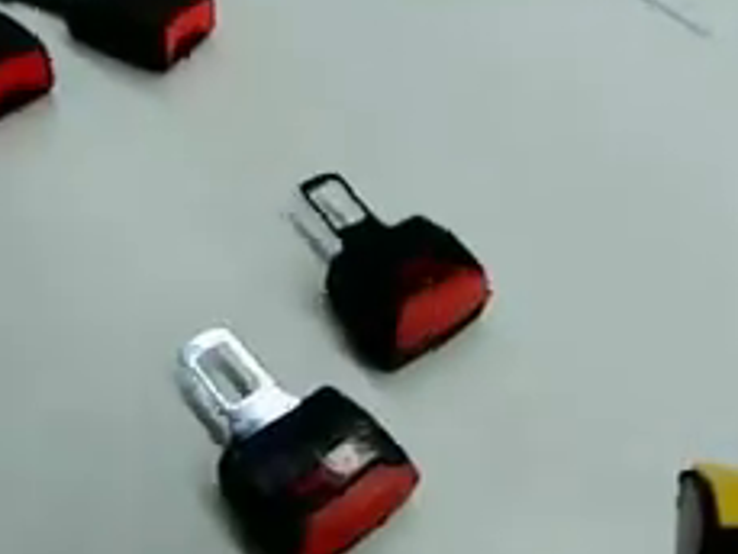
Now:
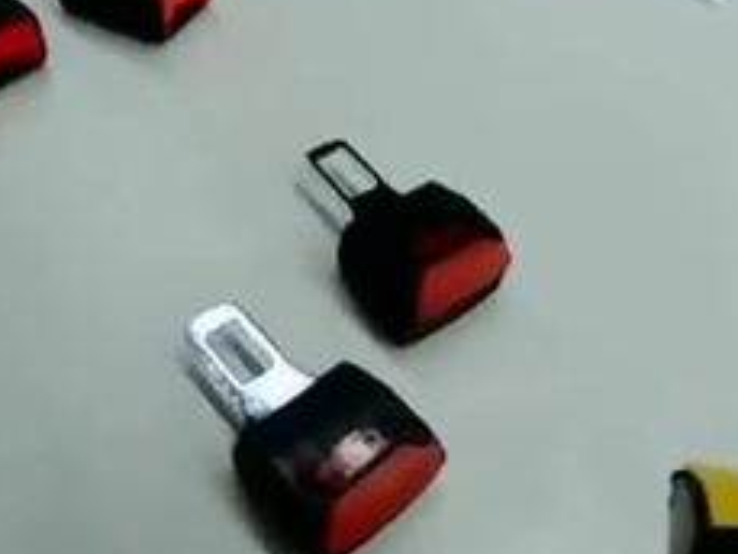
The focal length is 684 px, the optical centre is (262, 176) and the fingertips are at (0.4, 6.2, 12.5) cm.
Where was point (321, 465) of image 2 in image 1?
[300, 482]
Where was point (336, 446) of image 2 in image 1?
[316, 464]
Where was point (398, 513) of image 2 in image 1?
[371, 530]
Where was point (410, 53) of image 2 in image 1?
[407, 83]
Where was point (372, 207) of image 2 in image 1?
[359, 238]
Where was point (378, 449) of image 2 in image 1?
[355, 472]
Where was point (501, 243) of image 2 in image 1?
[481, 276]
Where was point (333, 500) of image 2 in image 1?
[309, 516]
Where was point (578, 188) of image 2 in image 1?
[566, 218]
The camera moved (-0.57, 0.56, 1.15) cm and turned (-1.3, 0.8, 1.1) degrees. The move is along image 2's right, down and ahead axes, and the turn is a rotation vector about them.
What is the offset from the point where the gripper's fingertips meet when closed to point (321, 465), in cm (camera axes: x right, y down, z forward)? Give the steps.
In image 1: (300, 482)
Lens distortion: noticeable, but triangulation still works here
Corrected for the turn = (300, 482) rotated by (1.3, -0.8, -1.1) degrees = (296, 463)
Parallax in x = 296 - 321 = -25 px
Pixels from centre = 296 - 262 = 34 px
Depth = (focal length × move right - pixels from centre × move ahead) / parallax = (684 × (-0.57) - 34 × 1.15) / (-25) = (-389.88 - 39.1) / (-25) = -428.98 / (-25) = 17.2 cm
Right of the camera ≈ 1.6 cm
Down from the camera ≈ 7.8 cm
Offset = (right, down, depth) - fingertips = (1.6, 7.8, 17.2) - (0.4, 6.2, 12.5) = (1.2, 1.6, 4.7) cm
Between the fingers? no
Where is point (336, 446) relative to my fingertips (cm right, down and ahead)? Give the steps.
In image 1: (316, 464)
Lens distortion: noticeable, but triangulation still works here
Corrected for the turn = (316, 464) rotated by (1.3, -0.8, -1.1) degrees = (311, 445)
Parallax in x = 311 - 336 = -25 px
Pixels from centre = 311 - 262 = 49 px
Depth = (focal length × move right - pixels from centre × move ahead) / parallax = (684 × (-0.57) - 49 × 1.15) / (-25) = (-389.88 - 56.35) / (-25) = -446.23 / (-25) = 17.8 cm
Right of the camera ≈ 2.0 cm
Down from the camera ≈ 7.5 cm
Offset = (right, down, depth) - fingertips = (2.0, 7.5, 17.8) - (0.4, 6.2, 12.5) = (1.6, 1.3, 5.3) cm
Between the fingers? no
